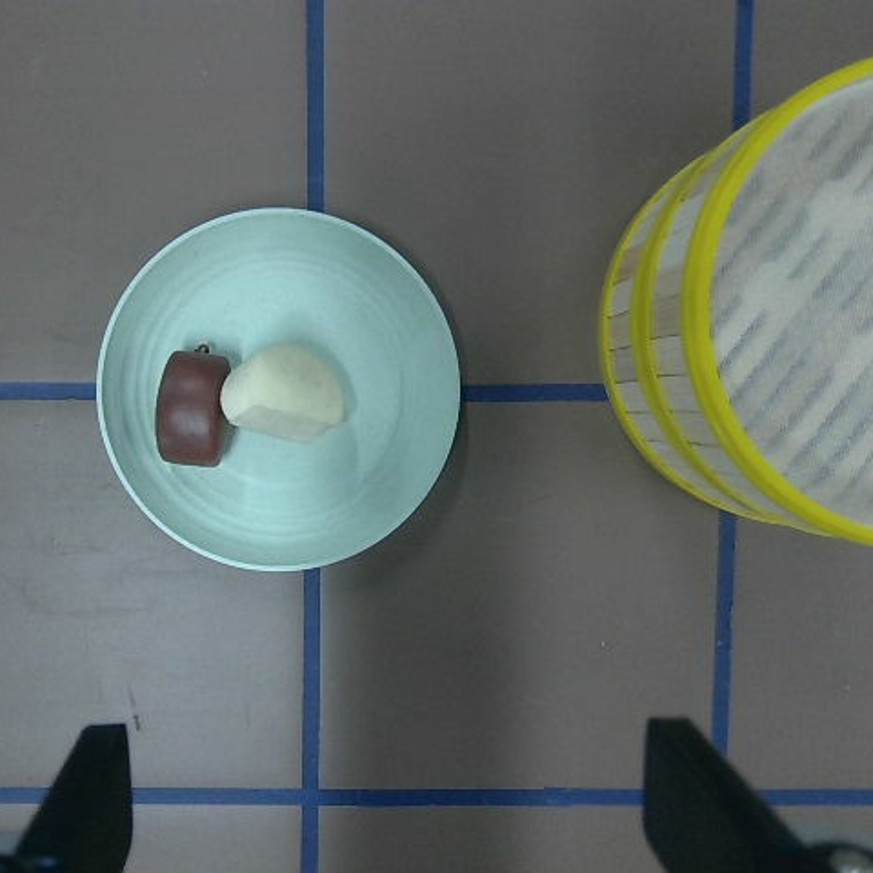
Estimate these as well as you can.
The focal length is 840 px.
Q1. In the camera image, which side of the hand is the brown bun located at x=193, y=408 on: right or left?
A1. left

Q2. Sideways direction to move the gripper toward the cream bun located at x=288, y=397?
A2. left

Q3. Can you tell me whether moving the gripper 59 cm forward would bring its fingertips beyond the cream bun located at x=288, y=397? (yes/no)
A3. yes

